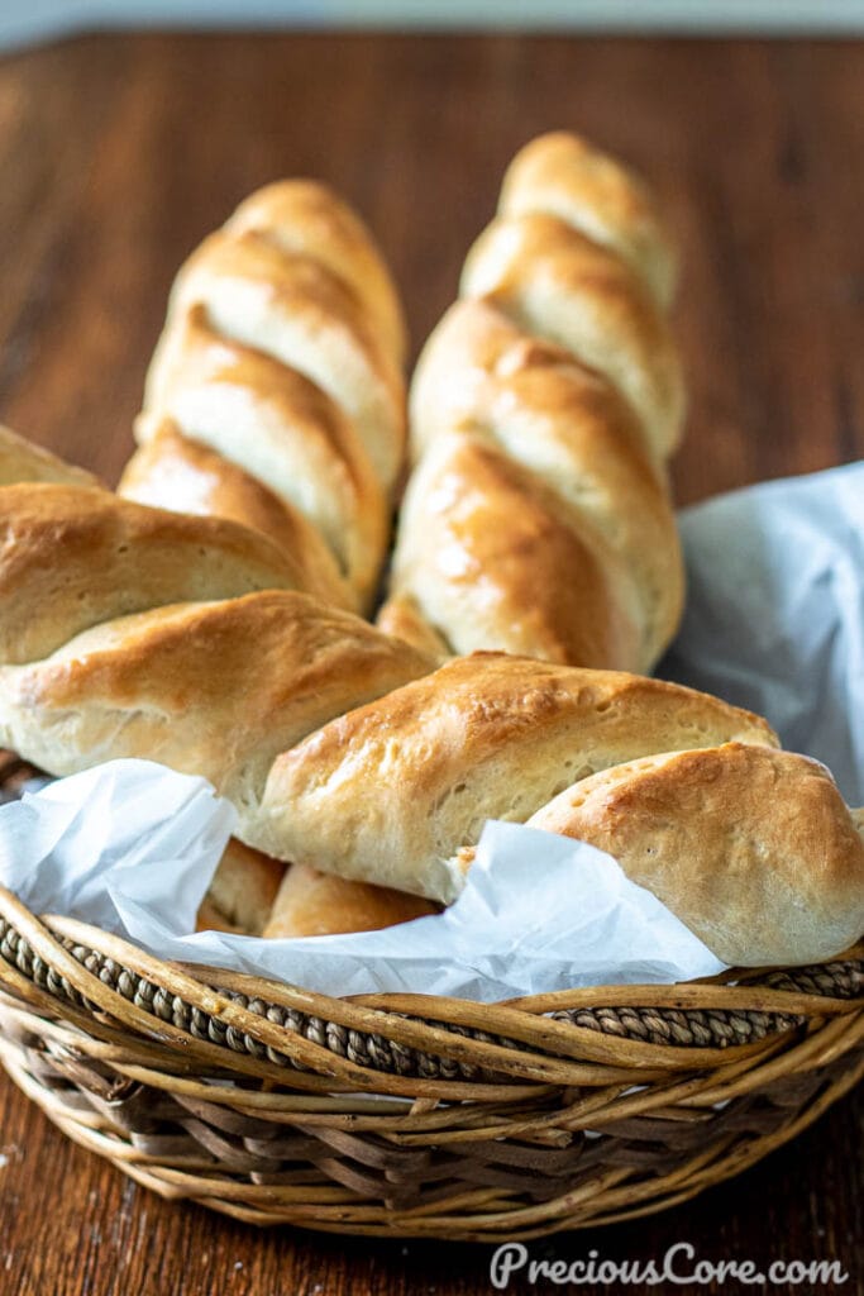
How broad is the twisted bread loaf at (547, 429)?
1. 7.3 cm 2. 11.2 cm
1
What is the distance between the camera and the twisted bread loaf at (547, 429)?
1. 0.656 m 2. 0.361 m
1
